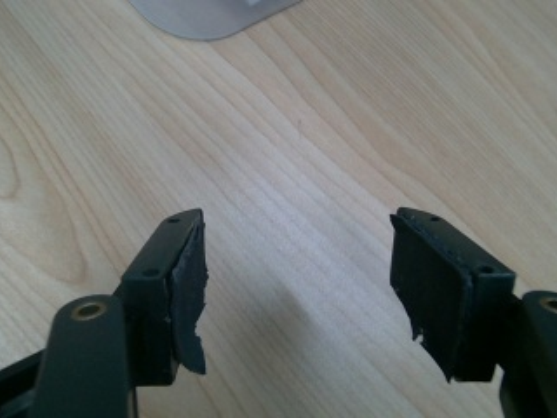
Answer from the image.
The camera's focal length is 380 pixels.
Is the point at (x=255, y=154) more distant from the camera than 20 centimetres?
No.
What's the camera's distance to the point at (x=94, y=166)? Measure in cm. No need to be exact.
Approximately 13 centimetres.
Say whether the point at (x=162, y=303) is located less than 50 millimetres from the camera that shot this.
No.
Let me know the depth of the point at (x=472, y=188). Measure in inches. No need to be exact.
I'd say 7 inches.
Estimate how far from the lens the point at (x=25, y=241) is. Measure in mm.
About 118 millimetres.
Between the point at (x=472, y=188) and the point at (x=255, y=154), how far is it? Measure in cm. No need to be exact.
Straight line: 10 centimetres.
